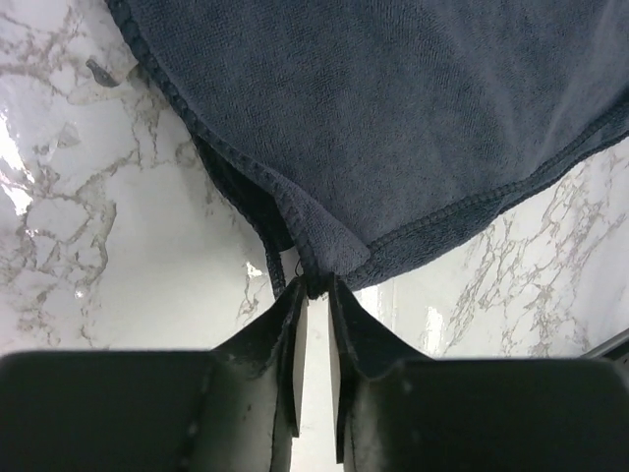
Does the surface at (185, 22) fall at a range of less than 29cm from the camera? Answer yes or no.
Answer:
yes
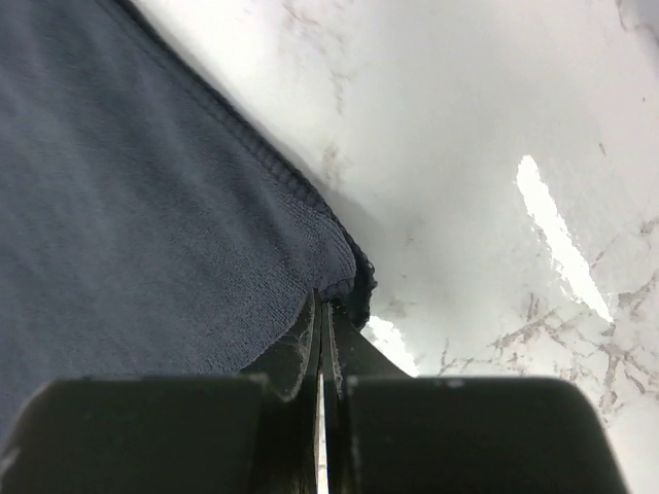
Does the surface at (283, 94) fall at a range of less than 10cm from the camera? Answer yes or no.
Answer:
no
